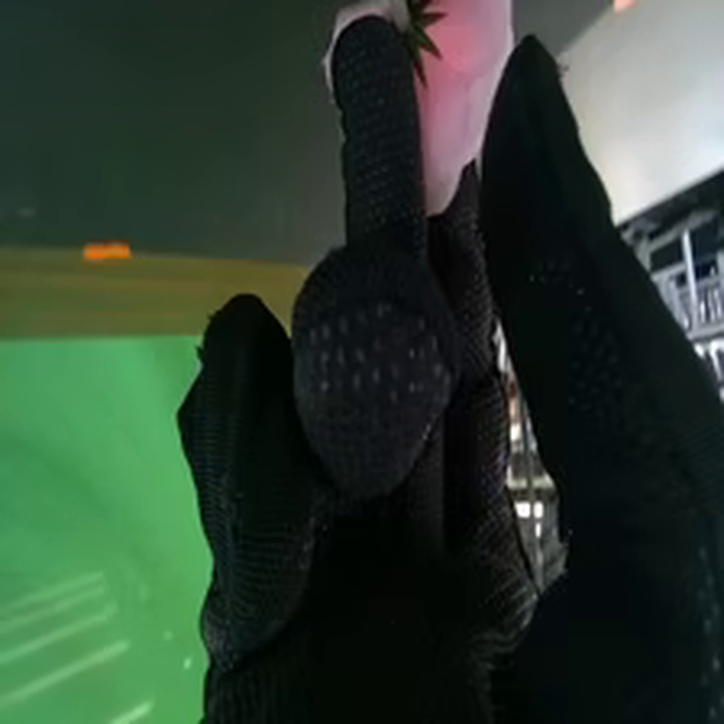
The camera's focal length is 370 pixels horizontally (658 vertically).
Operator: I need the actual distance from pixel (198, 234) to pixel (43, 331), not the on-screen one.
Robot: 13.9 centimetres
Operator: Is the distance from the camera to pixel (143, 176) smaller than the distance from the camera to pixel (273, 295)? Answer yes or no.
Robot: yes
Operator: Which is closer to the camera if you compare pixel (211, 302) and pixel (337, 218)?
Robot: pixel (337, 218)
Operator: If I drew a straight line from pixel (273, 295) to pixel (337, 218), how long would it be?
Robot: 10.1 centimetres
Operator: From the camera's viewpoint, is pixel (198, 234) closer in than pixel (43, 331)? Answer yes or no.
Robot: yes
